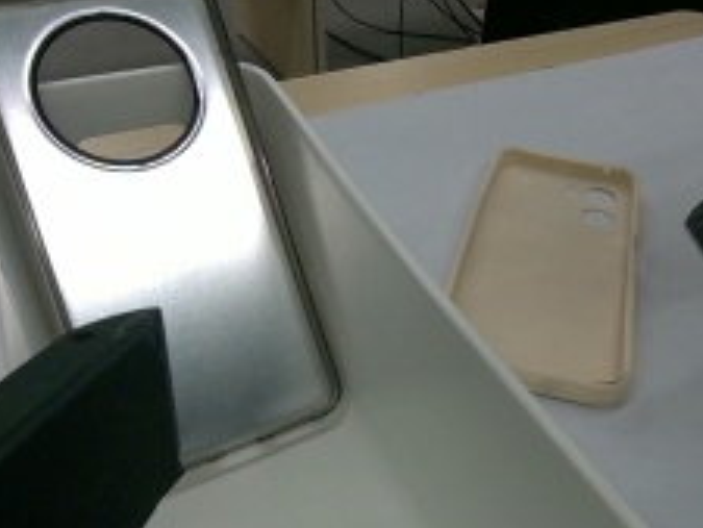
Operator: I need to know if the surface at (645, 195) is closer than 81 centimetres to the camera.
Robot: yes
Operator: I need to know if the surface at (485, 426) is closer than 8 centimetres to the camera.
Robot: no
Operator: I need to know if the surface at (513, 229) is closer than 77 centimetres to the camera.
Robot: yes
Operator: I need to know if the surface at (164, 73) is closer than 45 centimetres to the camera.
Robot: yes
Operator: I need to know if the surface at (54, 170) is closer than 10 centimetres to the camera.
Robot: no
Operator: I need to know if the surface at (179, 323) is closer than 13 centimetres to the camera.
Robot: no
